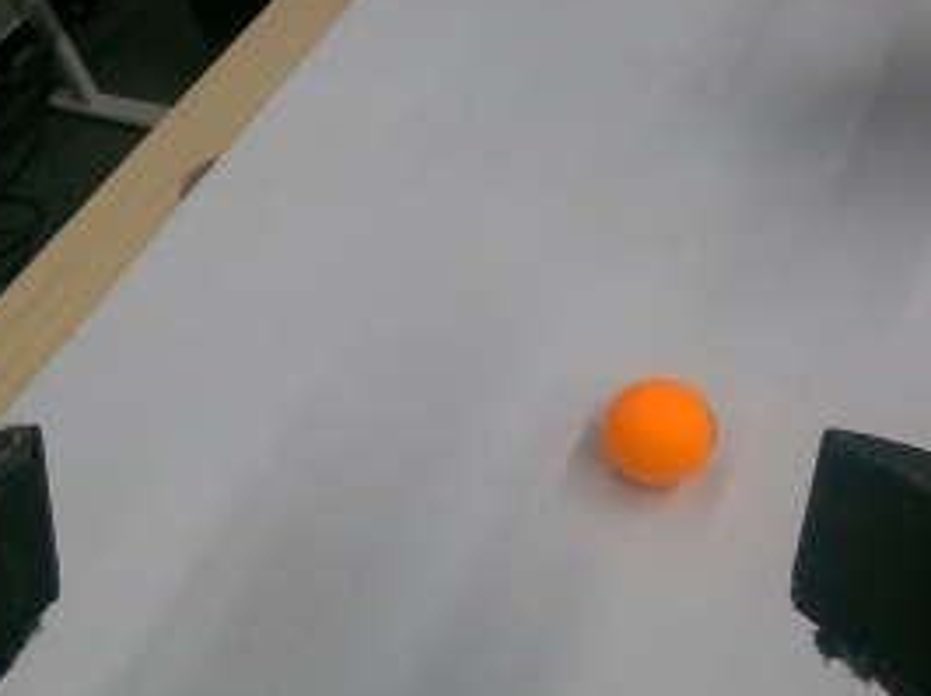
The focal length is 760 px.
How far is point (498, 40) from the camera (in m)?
0.491
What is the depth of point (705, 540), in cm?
28.6
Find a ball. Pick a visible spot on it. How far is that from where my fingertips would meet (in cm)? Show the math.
Where the fingertips would meet: at (421, 452), depth ~ 11.4 cm
Ball: at (656, 431), depth ~ 27.5 cm
Forward = object depth - fingertip depth = 27.5 - 11.4 = 16.1 cm
Right of the fingertips ~ 9.9 cm
Down from the fingertips ~ 0.3 cm
Straight-line distance = sqrt(forward**2 + right**2 + down**2) = sqrt(16.1**2 + 9.9**2 + 0.3**2) = 18.9 cm
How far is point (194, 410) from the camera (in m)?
0.378
